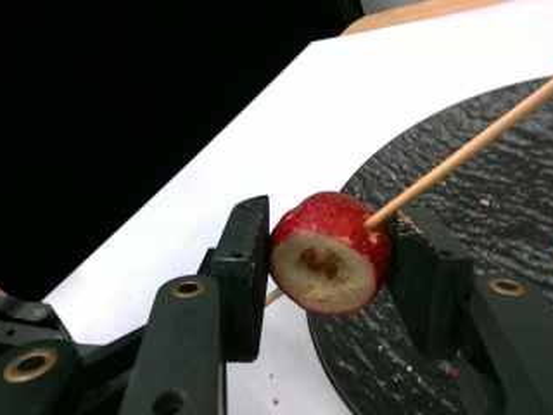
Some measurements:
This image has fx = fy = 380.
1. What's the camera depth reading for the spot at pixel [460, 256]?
It's about 7.0 cm away.
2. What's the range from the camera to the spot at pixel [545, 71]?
Its depth is about 23.6 cm.
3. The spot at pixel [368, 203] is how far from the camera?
It's about 22.1 cm away.
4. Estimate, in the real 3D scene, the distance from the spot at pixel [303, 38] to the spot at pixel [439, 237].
~124.2 cm
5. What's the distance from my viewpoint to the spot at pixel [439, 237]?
The camera is 7.7 cm from the spot at pixel [439, 237].
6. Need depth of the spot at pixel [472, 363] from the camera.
Somewhere near 6.6 cm.
